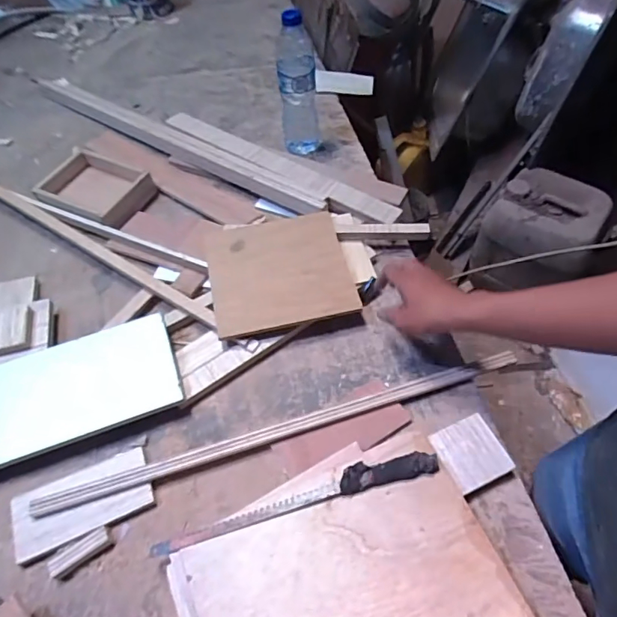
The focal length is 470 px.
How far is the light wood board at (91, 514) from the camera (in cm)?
55.0
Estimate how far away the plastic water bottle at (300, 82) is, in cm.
81.6
